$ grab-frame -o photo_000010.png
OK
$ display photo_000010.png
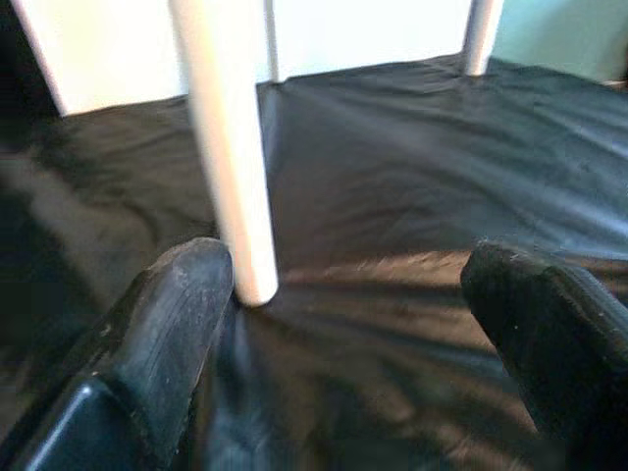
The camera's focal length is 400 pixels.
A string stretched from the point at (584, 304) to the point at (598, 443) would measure 2 cm.
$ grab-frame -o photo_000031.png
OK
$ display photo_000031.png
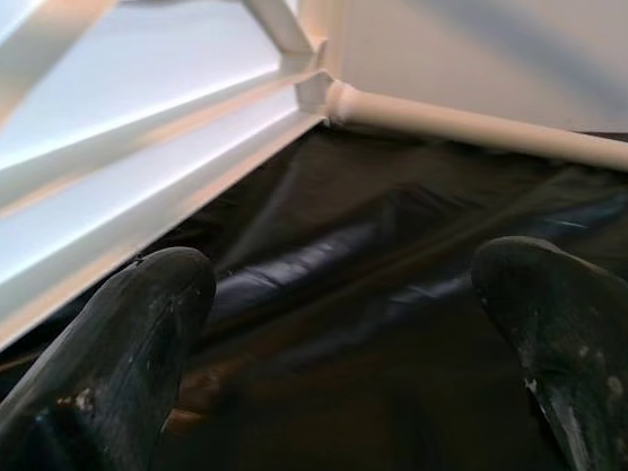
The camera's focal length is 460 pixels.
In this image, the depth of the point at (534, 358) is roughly 8 cm.
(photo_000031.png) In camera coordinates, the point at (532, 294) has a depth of 8 cm.
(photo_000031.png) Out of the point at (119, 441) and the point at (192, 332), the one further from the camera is the point at (192, 332).
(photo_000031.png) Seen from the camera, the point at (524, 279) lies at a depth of 8 cm.
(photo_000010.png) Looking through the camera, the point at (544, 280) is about 7 cm away.
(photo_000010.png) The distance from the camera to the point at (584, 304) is 7 cm.
